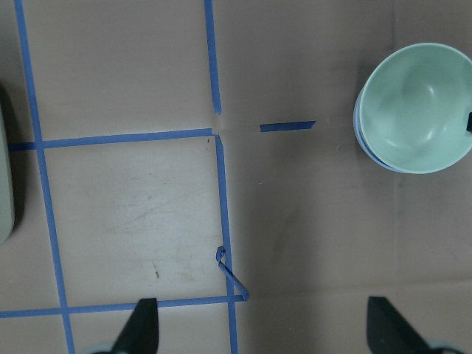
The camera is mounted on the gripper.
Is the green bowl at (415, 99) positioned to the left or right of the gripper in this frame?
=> Right for the green bowl.
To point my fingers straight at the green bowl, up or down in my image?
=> Go up.
